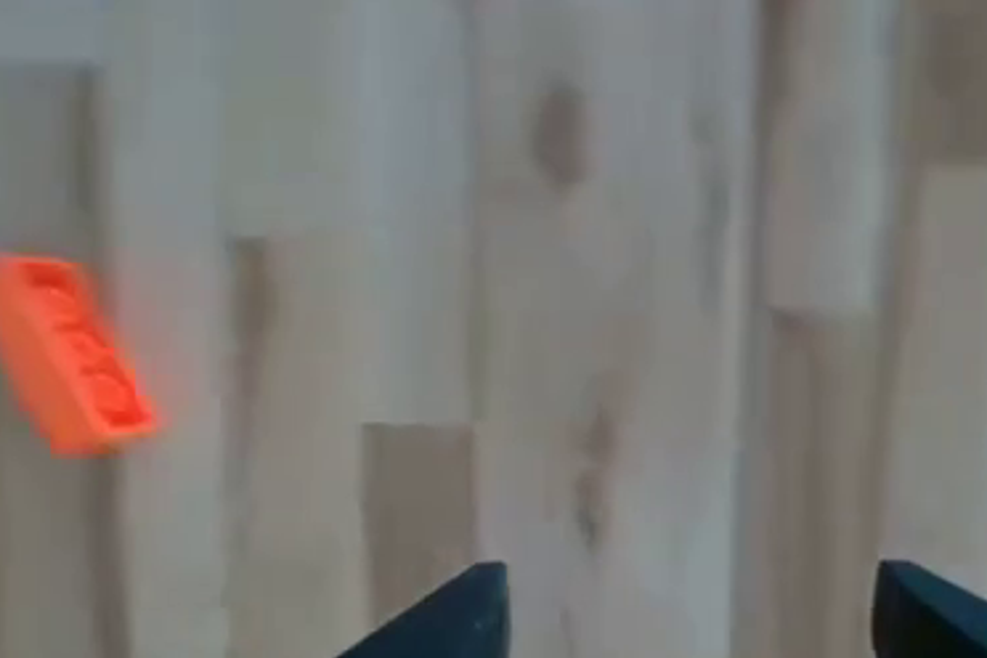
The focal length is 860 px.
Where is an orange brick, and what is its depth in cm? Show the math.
Position in the image: (59, 354)
Edge pixels: (9, 255), (108, 452)
Apparent span = √((108 − 9)² + (452 − 255)²) = 220 px
Actual span ≈ 6.8 cm
Depth = focal length × actual span ÷ apparent span = 860 × 6.8 ÷ 220 = 26.6 cm
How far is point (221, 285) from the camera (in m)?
0.299
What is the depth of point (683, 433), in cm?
30.4
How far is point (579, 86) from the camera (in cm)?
28.8
